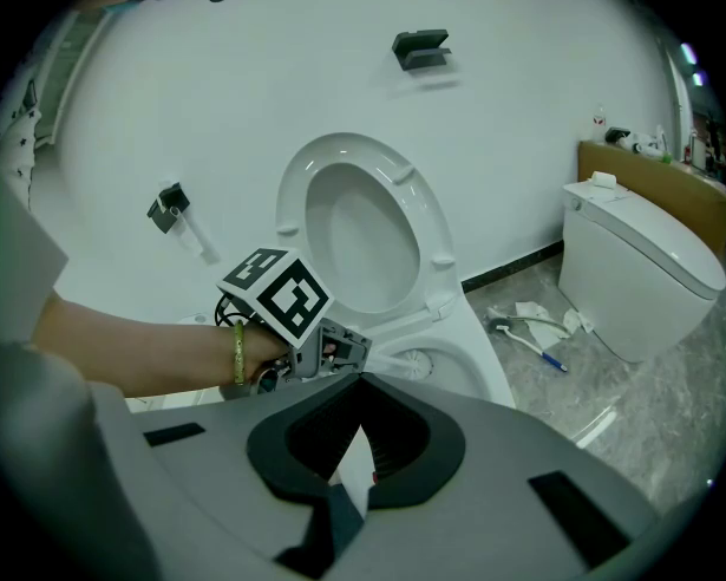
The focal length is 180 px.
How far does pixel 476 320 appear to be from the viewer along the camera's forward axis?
1.224ft

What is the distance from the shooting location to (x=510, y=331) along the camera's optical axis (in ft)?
2.096

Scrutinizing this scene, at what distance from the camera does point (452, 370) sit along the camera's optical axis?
425mm

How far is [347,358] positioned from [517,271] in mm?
1104

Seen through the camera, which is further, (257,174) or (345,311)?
(257,174)

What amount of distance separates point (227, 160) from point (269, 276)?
2.377ft

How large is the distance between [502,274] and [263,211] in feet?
3.951

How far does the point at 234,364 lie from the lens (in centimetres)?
13.6

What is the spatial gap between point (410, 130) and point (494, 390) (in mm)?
757

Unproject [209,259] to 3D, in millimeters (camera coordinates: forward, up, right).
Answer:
(702, 152, -750)

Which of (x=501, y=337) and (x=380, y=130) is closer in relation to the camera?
(x=380, y=130)

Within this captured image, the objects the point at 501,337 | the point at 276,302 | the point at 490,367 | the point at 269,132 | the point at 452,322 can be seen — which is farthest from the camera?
the point at 501,337

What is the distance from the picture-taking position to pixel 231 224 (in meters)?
0.625

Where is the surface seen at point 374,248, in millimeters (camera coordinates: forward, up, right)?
(401, 96, 27)

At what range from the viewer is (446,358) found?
1.410 ft

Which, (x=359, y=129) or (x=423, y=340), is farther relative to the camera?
(x=359, y=129)

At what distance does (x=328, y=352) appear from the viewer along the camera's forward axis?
203 millimetres

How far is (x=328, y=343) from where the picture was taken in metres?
0.201

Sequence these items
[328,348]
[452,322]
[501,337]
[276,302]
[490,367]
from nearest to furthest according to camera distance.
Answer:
1. [276,302]
2. [328,348]
3. [490,367]
4. [452,322]
5. [501,337]

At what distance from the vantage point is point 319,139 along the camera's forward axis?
0.899 feet

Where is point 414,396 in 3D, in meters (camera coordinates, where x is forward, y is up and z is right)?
(0.078, -0.051, 0.025)

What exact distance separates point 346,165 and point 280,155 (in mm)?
405

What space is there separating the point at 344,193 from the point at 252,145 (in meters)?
0.479
